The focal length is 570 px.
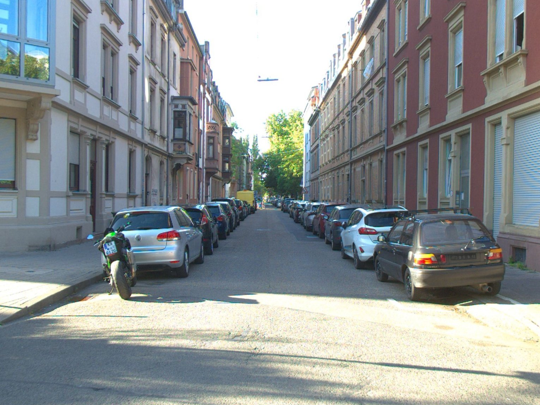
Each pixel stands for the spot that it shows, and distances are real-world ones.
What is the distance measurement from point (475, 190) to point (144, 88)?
55.5ft

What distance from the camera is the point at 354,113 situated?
39.5 m

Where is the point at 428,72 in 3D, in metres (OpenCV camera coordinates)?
(6.22, -4.88, 22.24)

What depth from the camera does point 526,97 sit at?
527 inches

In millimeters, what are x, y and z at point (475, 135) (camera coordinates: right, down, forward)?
(6055, -1874, 16606)

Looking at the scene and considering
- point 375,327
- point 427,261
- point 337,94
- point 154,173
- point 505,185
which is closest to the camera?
point 375,327

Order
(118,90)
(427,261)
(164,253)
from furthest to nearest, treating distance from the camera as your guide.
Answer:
(118,90) → (164,253) → (427,261)

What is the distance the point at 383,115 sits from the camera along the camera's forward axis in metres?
30.3

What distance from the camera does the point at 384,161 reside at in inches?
1164

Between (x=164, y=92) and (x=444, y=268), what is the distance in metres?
26.1

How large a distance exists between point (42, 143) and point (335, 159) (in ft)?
117

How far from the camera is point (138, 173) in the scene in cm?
2659

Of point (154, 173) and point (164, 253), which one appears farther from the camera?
point (154, 173)

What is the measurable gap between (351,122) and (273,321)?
34.5 metres

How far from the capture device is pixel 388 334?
7.07 m

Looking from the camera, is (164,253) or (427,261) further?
(164,253)

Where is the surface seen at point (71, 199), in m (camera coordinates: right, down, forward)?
(-6.04, -0.10, 17.45)

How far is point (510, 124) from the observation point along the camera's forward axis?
46.8ft

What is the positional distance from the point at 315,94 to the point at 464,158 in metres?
53.8

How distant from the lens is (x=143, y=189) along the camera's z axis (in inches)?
1078

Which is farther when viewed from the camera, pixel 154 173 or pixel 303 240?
pixel 154 173

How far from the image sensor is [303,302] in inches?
351

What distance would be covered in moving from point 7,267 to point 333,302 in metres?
7.01
